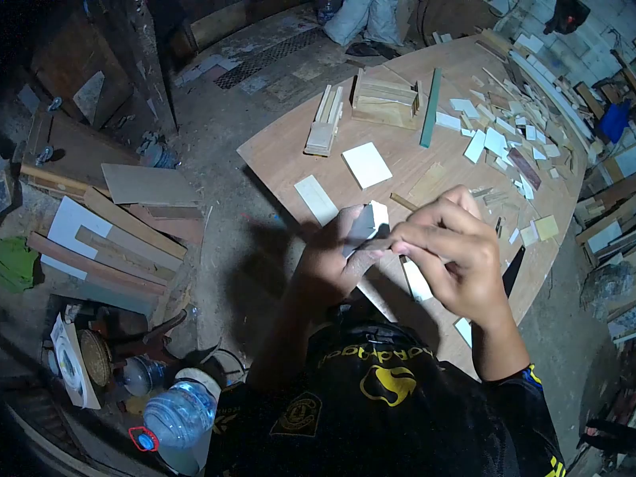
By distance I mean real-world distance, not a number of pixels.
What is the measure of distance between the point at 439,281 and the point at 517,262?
0.842m

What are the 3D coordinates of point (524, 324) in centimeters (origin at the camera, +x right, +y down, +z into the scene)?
(159.2, 67.0, 130.9)

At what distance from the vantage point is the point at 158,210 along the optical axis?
3.983 ft

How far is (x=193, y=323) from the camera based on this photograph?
1.423 m

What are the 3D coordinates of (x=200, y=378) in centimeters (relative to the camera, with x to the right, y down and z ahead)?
(-55.9, 62.5, 89.4)

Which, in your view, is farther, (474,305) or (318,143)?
(318,143)

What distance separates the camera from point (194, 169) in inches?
65.35

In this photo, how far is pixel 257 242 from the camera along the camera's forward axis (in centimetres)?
154.6

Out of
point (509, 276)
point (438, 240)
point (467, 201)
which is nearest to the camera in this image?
point (438, 240)

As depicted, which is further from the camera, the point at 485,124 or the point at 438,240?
the point at 485,124

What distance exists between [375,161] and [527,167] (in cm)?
75.0

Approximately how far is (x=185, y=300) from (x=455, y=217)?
169.5 centimetres

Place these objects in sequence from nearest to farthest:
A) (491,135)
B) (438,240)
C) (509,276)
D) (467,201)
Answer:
(438,240) → (467,201) → (509,276) → (491,135)

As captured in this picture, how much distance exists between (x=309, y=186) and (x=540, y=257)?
97.5 centimetres

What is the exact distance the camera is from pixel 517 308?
0.674m

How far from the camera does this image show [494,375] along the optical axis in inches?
9.09

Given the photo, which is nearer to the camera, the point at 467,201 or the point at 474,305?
the point at 474,305

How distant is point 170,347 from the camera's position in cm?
131.0

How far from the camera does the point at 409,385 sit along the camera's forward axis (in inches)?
9.67

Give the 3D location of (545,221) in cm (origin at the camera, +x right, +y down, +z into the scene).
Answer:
(99.3, -8.9, 72.9)

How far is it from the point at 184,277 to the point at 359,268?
5.175 feet

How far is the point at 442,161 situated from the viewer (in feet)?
2.611

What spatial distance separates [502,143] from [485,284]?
1.042 meters
